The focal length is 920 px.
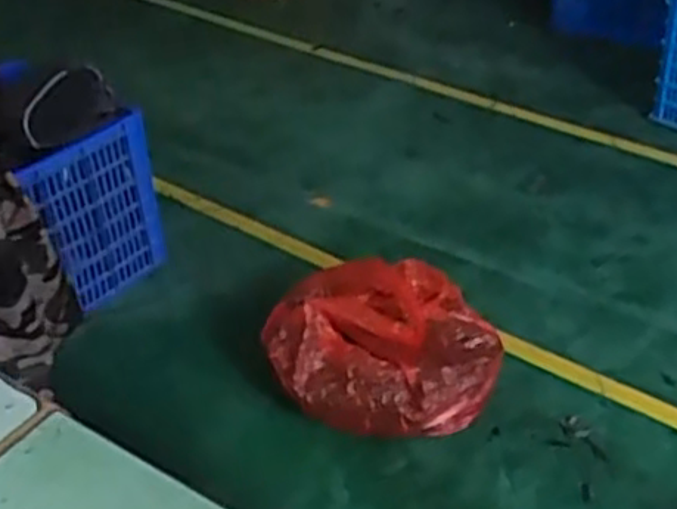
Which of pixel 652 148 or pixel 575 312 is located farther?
pixel 652 148

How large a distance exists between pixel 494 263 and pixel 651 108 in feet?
2.113

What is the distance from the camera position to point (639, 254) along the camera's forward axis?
1.942m

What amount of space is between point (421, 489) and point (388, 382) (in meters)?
0.185

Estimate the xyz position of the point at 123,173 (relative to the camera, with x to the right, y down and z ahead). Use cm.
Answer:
(-42.8, -16.2, 184.3)

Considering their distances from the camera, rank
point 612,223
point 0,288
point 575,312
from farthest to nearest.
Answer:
point 612,223 > point 575,312 > point 0,288

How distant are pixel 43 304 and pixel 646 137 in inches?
63.39

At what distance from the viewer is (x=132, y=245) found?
1.954 metres

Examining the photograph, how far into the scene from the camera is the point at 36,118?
5.752 feet

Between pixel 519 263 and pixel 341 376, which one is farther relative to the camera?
pixel 519 263

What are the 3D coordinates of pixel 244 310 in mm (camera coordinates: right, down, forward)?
(-199, 119, 1952)

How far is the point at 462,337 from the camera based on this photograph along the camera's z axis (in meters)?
1.670

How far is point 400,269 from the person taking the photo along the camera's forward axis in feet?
5.616

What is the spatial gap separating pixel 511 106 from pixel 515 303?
0.744 metres

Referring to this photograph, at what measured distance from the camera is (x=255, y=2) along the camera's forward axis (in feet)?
9.256

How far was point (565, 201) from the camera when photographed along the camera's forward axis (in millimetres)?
2108

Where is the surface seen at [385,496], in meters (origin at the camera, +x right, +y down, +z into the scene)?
(0.078, 0.399, 1.517)

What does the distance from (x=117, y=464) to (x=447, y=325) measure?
3.391ft

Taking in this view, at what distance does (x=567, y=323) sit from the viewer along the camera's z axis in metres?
1.792

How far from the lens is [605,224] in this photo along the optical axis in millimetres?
2036

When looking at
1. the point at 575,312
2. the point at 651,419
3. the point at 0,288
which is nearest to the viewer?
the point at 0,288

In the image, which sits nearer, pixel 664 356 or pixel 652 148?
pixel 664 356

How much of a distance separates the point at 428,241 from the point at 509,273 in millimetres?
200
